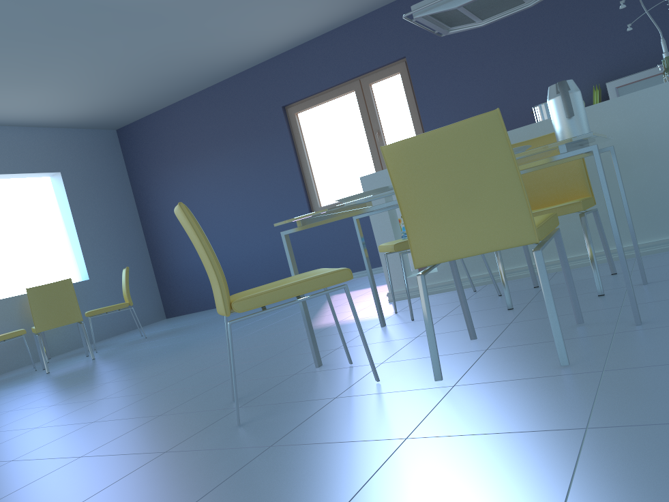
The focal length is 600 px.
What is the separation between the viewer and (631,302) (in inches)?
71.2

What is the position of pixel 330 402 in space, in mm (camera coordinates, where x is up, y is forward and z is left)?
(-460, 1841, 12)

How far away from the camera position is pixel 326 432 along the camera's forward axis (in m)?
1.56

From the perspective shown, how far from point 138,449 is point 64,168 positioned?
5.86 meters

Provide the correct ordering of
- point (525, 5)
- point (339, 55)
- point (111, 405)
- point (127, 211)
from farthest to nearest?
point (127, 211)
point (339, 55)
point (525, 5)
point (111, 405)

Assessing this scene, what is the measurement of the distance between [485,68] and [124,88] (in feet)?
11.8

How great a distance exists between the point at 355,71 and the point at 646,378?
5.13 m

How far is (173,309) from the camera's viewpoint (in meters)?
7.69

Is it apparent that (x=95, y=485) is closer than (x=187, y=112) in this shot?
Yes

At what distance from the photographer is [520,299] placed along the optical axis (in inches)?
107

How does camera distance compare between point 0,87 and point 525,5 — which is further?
point 0,87

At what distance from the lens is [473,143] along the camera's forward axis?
1.61 meters

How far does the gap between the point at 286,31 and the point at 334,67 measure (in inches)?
24.9

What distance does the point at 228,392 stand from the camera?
2.35 meters

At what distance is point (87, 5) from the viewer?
426 cm

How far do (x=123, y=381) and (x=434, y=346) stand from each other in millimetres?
2195

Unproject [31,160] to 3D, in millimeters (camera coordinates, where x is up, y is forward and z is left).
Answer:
(987, 6593, 3315)

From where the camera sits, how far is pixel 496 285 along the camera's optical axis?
294 centimetres

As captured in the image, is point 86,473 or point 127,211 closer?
point 86,473

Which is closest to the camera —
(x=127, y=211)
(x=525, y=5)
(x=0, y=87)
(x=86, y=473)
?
(x=86, y=473)

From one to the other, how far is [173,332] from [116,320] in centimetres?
189

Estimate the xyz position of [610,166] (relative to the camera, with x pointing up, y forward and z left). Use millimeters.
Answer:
(426, 3070, -1398)

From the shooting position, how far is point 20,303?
20.2 ft
